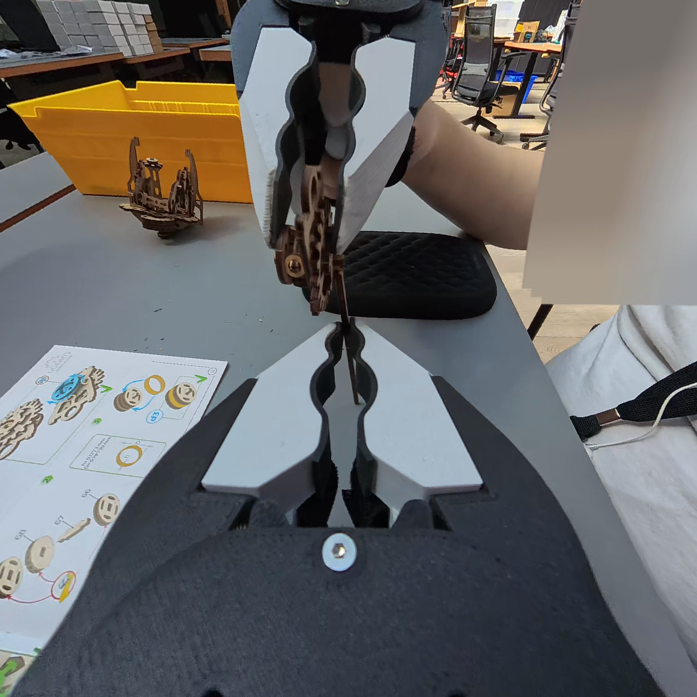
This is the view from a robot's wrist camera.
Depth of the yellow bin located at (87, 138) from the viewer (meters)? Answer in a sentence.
The yellow bin located at (87, 138) has a depth from the camera of 0.364 meters.
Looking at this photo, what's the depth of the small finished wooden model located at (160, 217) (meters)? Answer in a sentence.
Looking through the camera, the small finished wooden model located at (160, 217) is about 0.322 meters away.
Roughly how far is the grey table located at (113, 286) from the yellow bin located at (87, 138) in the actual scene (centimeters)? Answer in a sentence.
Between the grey table located at (113, 286) and the yellow bin located at (87, 138), the distance is 23.6 centimeters.
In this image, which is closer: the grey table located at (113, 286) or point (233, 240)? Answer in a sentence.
From the camera's viewpoint, the closer of the grey table located at (113, 286) and point (233, 240) is the grey table located at (113, 286).
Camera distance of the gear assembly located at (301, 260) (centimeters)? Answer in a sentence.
Measured from the camera, the gear assembly located at (301, 260) is 10.6 centimeters away.
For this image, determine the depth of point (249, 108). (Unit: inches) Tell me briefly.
In camera coordinates, point (249, 108) has a depth of 4.6 inches.
